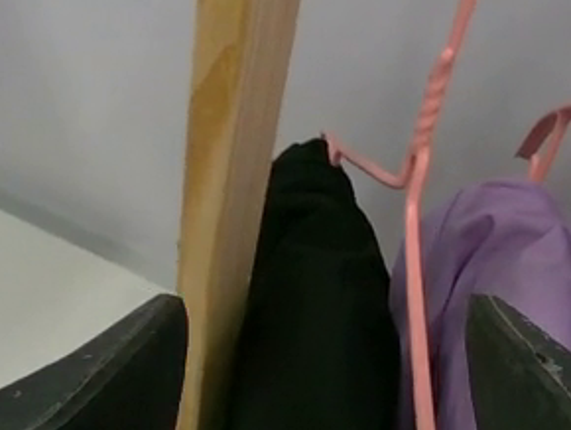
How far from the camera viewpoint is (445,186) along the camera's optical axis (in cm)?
57.0

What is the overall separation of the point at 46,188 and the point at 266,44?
60.4cm

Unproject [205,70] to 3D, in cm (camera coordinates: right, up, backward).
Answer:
(-2.2, 4.1, -22.2)

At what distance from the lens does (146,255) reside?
0.789 m

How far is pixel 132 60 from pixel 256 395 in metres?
0.366

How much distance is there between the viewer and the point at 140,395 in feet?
0.382

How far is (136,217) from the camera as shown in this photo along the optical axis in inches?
29.93

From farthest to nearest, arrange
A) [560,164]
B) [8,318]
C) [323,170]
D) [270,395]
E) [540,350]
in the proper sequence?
[8,318] → [560,164] → [323,170] → [270,395] → [540,350]

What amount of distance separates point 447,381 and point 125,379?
234mm

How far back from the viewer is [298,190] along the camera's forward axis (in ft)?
1.320

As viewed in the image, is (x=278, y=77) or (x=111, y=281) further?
(x=111, y=281)

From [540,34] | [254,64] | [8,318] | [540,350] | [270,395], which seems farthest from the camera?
[8,318]

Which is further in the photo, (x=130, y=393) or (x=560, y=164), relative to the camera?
(x=560, y=164)

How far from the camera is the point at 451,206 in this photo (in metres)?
0.368

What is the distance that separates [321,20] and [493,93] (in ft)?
0.415

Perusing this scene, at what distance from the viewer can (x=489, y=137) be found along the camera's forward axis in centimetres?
52.7

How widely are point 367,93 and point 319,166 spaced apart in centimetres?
15.0

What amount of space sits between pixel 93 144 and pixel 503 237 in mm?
466

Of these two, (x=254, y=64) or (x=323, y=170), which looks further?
(x=323, y=170)

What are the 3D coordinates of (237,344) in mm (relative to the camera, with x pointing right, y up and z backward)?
(-23, -63, -384)

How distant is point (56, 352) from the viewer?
0.701 metres

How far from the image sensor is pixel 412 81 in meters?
0.527

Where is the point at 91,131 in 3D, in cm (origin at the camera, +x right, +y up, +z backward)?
(-17.3, 7.5, -70.6)
